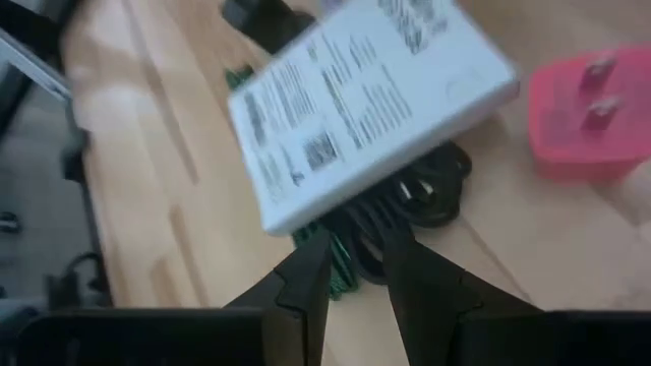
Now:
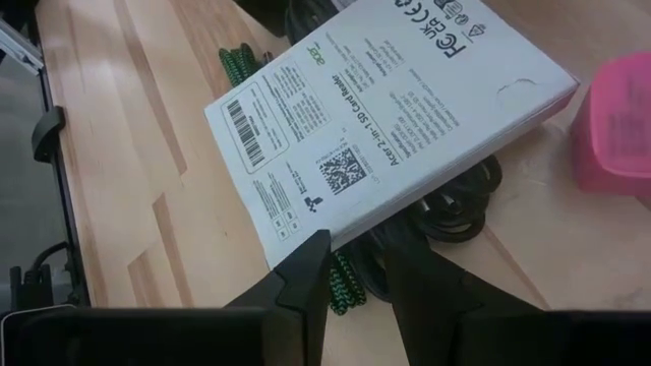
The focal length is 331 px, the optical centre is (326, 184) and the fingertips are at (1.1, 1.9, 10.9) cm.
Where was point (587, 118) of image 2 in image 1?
[528, 114]
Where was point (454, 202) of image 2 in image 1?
[433, 192]
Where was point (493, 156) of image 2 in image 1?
[456, 146]
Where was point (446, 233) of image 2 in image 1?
[426, 220]
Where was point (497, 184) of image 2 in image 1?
[467, 173]
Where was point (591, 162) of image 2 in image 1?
[534, 151]
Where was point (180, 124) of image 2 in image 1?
[192, 140]
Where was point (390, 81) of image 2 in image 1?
[364, 76]
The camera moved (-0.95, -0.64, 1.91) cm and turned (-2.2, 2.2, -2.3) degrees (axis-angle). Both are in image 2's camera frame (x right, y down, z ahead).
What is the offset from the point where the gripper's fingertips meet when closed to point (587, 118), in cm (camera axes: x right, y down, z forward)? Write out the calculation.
Same point in image 1: (528, 114)
Lens distortion: small
Without the rotation = (528, 114) rotated by (2.2, -2.2, 2.3) degrees = (515, 110)
Shift in x = 515 - 587 = -72 px
Pixels from centre = 515 - 326 = 189 px
Depth = (focal length × move right - pixels from centre × move ahead) / shift = (331 × (-0.95) - 189 × 1.91) / (-72) = (-314.45 - 360.99) / (-72) = -675.44 / (-72) = 9.4 cm
Right of the camera = (x - centre x) × depth / focal length = (587 - 326) × 9.4 / 331 = 7.4 cm
Down from the camera = (y - centre y) × depth / focal length = (118 - 184) × 9.4 / 331 = -1.9 cm
From the fingertips = (right, down, depth) - fingertips = (7.4, -1.9, 9.4) - (1.1, 1.9, 10.9) = (6.3, -3.8, -1.5) cm
Between the fingers? no
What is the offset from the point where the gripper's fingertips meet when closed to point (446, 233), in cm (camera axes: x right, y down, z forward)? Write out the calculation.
Same point in image 1: (426, 220)
Lens distortion: small
Without the rotation = (426, 220) rotated by (2.2, -2.2, 2.3) degrees = (411, 211)
Shift in x = 411 - 446 = -35 px
Pixels from centre = 411 - 326 = 85 px
Depth = (focal length × move right - pixels from centre × move ahead) / shift = (331 × (-0.95) - 85 × 1.91) / (-35) = (-314.45 - 162.35) / (-35) = -476.8 / (-35) = 13.6 cm
Right of the camera = (x - centre x) × depth / focal length = (446 - 326) × 13.6 / 331 = 4.9 cm
Down from the camera = (y - centre y) × depth / focal length = (233 - 184) × 13.6 / 331 = 2.0 cm
From the fingertips = (right, down, depth) - fingertips = (4.9, 2.0, 13.6) - (1.1, 1.9, 10.9) = (3.8, 0.1, 2.7) cm
Between the fingers? no
